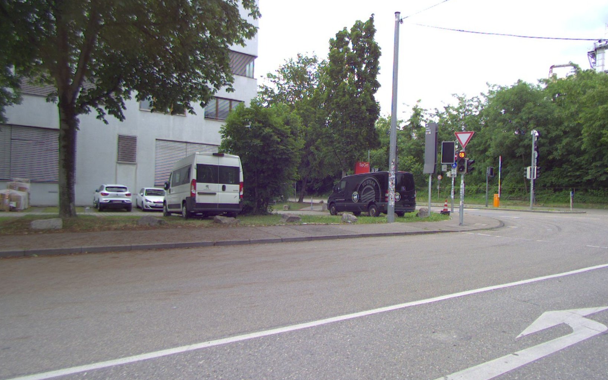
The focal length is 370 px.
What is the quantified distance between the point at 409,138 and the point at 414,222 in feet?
138

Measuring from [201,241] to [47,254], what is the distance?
327 cm

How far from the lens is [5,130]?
23.0 meters

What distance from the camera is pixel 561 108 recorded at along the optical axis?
34.1m

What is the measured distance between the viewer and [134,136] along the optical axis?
26774mm

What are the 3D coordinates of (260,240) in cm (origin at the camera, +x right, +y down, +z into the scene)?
(-124, 136, 1028)

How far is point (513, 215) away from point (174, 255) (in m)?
20.2

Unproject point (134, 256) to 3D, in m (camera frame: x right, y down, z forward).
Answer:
(-3.53, 1.34, 7.62)

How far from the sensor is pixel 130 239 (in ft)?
29.6

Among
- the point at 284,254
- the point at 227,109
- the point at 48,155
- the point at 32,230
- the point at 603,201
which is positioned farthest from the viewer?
the point at 603,201

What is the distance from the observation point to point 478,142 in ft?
154

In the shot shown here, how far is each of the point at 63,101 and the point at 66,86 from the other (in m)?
0.45

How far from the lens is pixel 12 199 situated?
62.9 ft

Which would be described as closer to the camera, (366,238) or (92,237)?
(92,237)

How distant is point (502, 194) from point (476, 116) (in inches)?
474

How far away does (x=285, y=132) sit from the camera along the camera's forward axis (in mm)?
16803

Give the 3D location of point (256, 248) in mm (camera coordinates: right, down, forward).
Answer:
(-1180, 1388, 9023)

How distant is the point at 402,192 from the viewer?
1820 centimetres

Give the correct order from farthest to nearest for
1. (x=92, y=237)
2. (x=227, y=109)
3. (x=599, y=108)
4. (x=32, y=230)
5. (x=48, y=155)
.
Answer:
(x=599, y=108), (x=48, y=155), (x=227, y=109), (x=32, y=230), (x=92, y=237)

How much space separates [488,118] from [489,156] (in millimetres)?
4227

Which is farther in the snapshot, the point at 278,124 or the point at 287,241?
the point at 278,124

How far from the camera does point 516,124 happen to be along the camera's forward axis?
3729 centimetres

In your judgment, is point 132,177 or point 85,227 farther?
point 132,177
